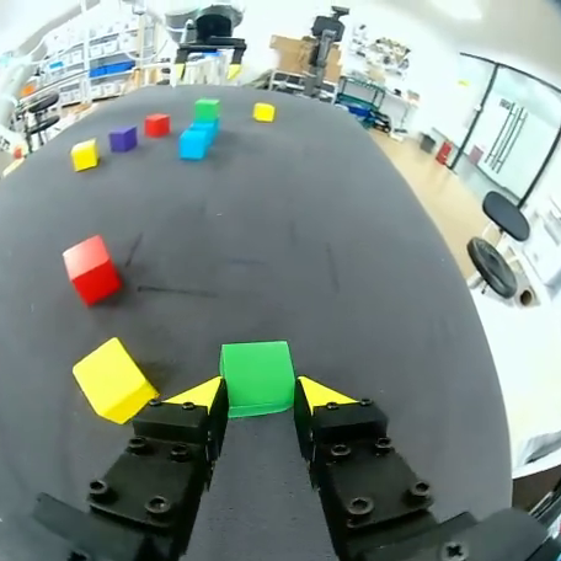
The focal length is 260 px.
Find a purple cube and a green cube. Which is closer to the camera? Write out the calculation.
Purple cube: at (123, 138), depth ≈ 26.7 cm
Green cube: at (257, 372), depth ≈ 10.1 cm
Compare the depths: 10.1 < 26.7
Answer: green cube
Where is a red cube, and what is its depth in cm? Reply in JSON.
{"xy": [91, 270], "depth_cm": 13.3}
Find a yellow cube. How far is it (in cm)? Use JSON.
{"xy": [116, 388], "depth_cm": 9.7}
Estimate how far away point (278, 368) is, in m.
0.10
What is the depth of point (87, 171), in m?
0.25
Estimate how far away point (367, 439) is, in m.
0.07
